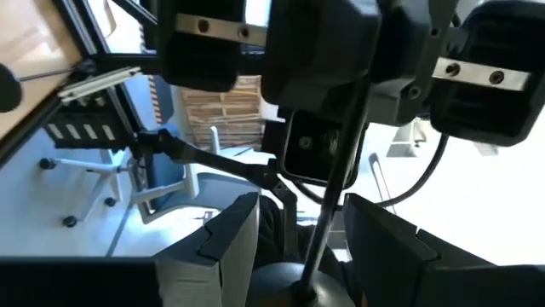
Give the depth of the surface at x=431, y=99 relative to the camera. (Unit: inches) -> 5.8
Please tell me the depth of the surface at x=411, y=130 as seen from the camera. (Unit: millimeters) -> 3494
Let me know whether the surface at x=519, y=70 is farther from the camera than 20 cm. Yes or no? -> No.
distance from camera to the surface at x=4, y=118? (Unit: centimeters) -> 40.7
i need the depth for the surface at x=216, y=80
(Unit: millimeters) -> 148
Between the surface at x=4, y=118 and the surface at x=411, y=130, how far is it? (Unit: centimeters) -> 376.6
